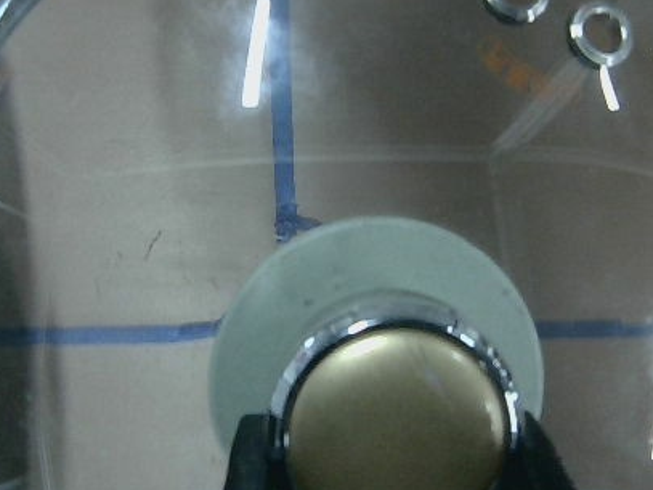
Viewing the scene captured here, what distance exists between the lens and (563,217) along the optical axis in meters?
0.37

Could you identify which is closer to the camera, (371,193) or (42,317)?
(371,193)

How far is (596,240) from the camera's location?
0.37 m

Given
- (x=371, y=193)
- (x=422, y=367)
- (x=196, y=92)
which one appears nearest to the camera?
(x=422, y=367)

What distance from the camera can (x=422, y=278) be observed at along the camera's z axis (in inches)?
6.01

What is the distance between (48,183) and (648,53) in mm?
265

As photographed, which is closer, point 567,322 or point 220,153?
point 220,153

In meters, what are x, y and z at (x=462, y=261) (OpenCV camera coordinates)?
(0.029, 0.003, 0.157)

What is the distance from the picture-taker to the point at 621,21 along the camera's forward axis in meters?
0.20

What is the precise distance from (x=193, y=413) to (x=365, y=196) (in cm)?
16.4

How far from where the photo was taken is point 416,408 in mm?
133

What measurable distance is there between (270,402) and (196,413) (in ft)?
1.00

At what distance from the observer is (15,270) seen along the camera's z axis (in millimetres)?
374

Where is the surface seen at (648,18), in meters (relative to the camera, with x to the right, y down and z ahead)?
(0.085, -0.059, 0.190)

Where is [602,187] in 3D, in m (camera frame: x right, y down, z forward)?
(0.132, -0.028, 0.353)

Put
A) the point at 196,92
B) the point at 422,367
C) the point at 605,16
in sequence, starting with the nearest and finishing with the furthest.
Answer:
1. the point at 422,367
2. the point at 605,16
3. the point at 196,92

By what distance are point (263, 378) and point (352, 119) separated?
0.21m

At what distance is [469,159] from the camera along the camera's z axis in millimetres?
346

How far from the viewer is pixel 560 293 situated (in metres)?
0.40

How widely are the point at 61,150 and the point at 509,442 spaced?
10.49 inches

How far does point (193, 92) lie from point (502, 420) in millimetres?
236

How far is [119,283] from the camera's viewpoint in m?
0.39
